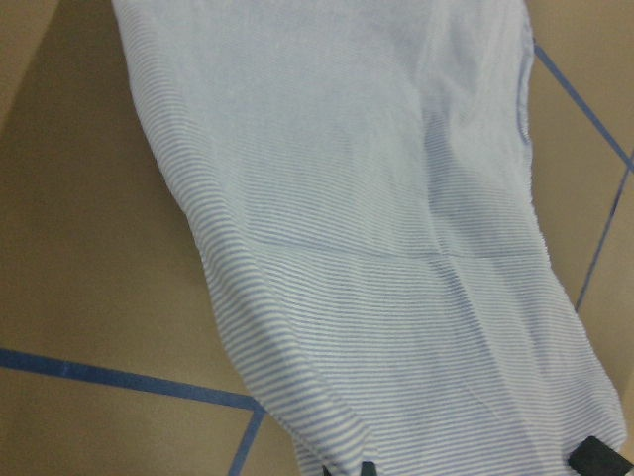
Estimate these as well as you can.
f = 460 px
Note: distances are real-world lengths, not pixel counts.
### How far is the spot at column 357, row 156 to the spot at column 543, row 227?
Straight line: 0.293 metres.

### How far is it from the spot at column 44, row 46 over to the spot at column 80, row 202?
Looks like 0.080 metres.

### I'd like the distance from the camera to the spot at column 134, row 404.
0.282 metres from the camera.

### Between the spot at column 44, row 46 and the spot at column 93, row 384, which is at greater depth?
The spot at column 93, row 384 is deeper.

### Checking: how far is the spot at column 188, row 158 from the spot at column 134, row 404?
Estimated: 0.167 metres.

